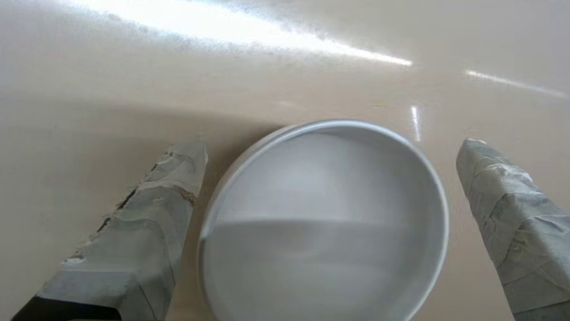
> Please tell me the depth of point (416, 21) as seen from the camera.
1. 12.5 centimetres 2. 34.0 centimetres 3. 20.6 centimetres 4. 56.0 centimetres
3
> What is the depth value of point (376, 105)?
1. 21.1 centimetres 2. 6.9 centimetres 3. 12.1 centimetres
1
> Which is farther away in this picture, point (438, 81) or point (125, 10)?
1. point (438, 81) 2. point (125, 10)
1
